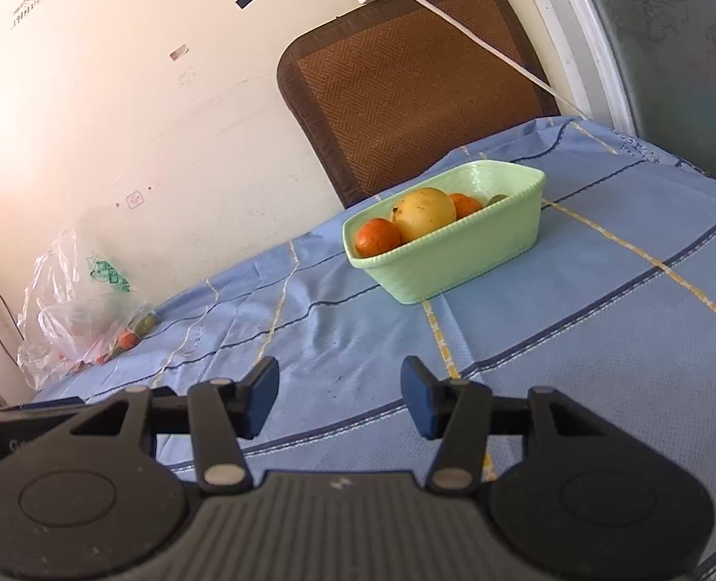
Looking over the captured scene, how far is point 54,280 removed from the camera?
1.817ft

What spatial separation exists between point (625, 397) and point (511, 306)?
0.11 m

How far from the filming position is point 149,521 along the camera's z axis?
4.2cm

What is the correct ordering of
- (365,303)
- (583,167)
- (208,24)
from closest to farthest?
(365,303) < (583,167) < (208,24)

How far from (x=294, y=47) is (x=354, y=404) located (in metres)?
0.48

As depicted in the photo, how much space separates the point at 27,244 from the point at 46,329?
302 millimetres

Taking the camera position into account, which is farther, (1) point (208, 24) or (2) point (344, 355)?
(1) point (208, 24)

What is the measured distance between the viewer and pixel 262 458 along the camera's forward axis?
22.4 centimetres

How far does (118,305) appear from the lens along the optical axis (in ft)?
1.96

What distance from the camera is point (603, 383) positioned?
160 millimetres

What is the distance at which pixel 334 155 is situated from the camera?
54.4 cm

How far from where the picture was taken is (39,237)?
0.59 metres

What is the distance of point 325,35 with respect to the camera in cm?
45.6

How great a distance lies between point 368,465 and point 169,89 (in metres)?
0.60

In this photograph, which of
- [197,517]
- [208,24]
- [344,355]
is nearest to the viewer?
[197,517]

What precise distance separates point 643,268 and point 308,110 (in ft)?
1.54

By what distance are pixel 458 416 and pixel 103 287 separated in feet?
2.33

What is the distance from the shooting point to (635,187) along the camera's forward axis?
0.29 m

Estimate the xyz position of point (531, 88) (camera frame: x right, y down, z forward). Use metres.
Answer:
(0.279, -0.313, 0.502)

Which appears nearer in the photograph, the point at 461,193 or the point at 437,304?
the point at 437,304

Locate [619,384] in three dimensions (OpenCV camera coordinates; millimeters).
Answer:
(129, 48, 154)

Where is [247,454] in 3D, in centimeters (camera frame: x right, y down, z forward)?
(-7.1, 10.9, 23.1)

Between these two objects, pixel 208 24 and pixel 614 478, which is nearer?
pixel 614 478
